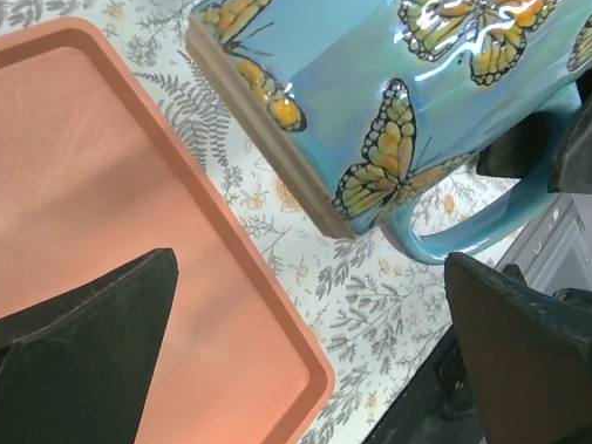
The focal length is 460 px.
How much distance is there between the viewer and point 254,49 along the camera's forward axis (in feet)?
0.337

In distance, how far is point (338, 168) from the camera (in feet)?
0.356

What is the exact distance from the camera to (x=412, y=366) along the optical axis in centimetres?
47.6

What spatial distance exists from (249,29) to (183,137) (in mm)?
271

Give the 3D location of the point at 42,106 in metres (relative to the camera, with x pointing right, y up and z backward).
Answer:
(-0.163, 0.075, -0.297)

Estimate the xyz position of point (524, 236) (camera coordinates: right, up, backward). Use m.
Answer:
(0.314, -0.019, -0.617)

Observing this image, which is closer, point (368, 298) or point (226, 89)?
point (226, 89)

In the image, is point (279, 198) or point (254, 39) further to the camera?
point (279, 198)

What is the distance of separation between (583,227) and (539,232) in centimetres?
12.5

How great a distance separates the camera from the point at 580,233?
706mm

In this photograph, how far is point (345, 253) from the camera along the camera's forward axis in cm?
44.1

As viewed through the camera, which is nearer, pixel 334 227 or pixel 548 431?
pixel 548 431

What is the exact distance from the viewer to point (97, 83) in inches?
12.40

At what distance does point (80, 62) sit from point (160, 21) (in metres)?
0.081

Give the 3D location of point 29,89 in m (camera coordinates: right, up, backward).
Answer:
(-0.169, 0.084, -0.293)

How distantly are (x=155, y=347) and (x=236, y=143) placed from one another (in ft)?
0.892

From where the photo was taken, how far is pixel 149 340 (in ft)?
0.429

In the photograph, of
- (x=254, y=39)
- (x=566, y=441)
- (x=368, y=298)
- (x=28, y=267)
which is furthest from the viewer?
(x=368, y=298)

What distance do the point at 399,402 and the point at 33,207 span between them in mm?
371

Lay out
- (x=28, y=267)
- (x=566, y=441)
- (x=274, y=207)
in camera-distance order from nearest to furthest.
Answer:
(x=566, y=441) → (x=28, y=267) → (x=274, y=207)

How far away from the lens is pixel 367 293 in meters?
0.452

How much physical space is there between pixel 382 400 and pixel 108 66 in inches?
14.85

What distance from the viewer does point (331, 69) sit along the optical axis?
102 mm
